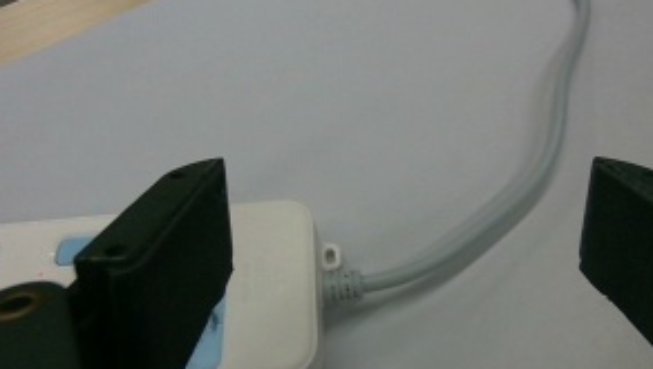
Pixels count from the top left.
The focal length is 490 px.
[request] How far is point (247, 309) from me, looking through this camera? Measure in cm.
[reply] 18.2 cm
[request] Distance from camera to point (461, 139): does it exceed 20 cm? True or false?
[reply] true
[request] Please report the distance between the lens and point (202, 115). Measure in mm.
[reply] 277 mm
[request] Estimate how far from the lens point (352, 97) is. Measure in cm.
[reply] 27.7 cm
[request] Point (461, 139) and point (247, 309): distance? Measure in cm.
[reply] 14.3 cm
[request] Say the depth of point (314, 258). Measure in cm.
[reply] 19.1 cm
